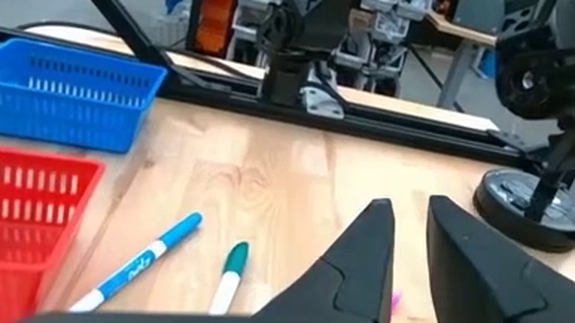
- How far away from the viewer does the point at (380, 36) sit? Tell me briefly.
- The point at (380, 36) lies at roughly 212.4cm from the camera.
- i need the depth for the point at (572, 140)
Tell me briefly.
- In camera coordinates, the point at (572, 140) has a depth of 29.4cm.
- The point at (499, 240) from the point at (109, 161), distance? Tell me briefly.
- Measured point to point, the point at (499, 240) and the point at (109, 161) are 44.3cm apart.
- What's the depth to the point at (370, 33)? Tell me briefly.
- From the viewpoint of this photo, the point at (370, 33) is 216.0cm away.
